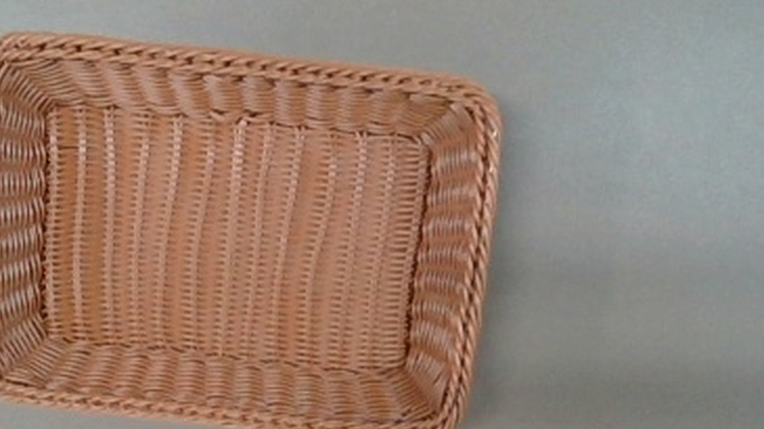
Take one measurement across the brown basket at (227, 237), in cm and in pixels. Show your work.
Actual span ≈ 24.2 cm
Edge pixels: (202, 420), (242, 54)
Span in pixels = √((242 − 202)² + (420 − 54)²) = 368 px
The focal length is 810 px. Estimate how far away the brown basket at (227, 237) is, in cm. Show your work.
Distance = focal length × actual span ÷ span in pixels = 810 × 24.2 ÷ 368 = 53.3 cm
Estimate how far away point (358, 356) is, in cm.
60.3
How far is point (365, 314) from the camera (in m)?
0.597
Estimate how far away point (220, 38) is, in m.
0.571
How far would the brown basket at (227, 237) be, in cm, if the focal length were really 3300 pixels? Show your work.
Distance = focal length × actual span ÷ span in pixels = 3300 × 24.2 ÷ 368 = 217.0 cm
